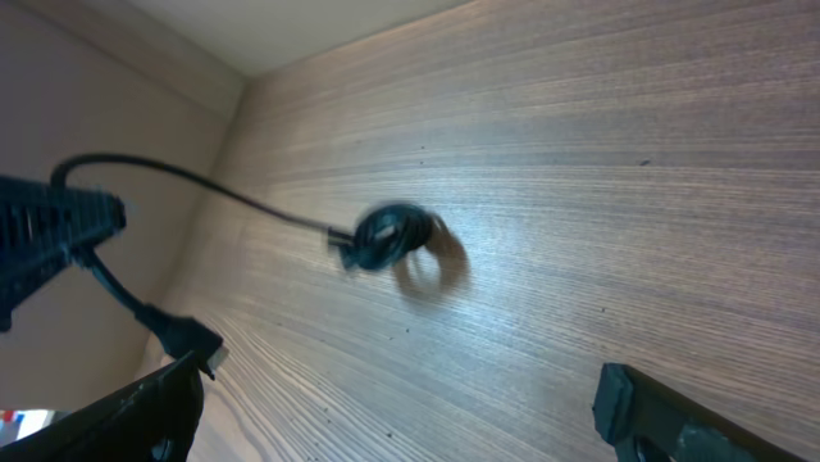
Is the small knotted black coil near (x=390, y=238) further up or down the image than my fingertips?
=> Up
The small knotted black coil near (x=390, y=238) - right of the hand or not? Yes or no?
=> No
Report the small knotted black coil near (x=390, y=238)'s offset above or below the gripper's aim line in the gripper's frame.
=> 107 millimetres down
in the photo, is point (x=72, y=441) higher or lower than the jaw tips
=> Lower
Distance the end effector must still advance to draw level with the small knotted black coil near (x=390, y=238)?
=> 300 millimetres
